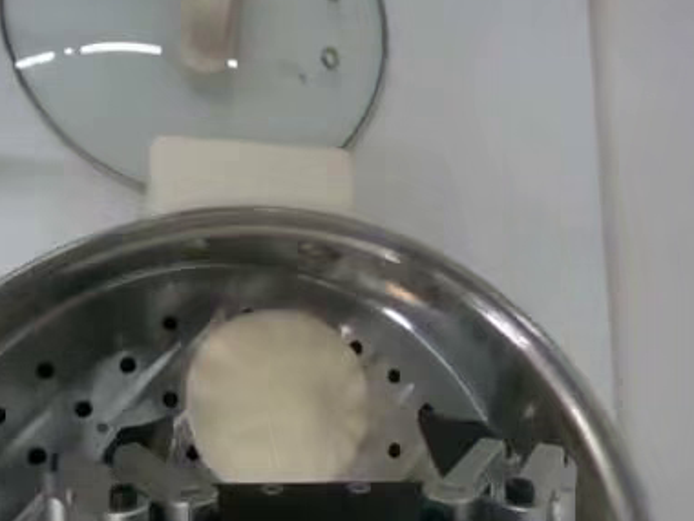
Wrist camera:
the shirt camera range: Not visible.
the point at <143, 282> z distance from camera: 9.2 inches.
